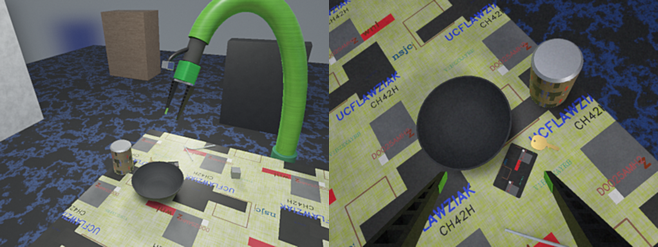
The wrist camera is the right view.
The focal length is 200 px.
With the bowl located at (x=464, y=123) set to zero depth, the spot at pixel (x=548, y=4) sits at 32.9 inches.
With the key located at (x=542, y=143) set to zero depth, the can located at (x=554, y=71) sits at -3.2 inches.
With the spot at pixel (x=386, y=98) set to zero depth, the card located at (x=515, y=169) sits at -3.4 inches.
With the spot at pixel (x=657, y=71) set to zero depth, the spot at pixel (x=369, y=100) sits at -22.4 inches.
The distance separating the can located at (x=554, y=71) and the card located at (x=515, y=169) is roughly 7.2 inches.
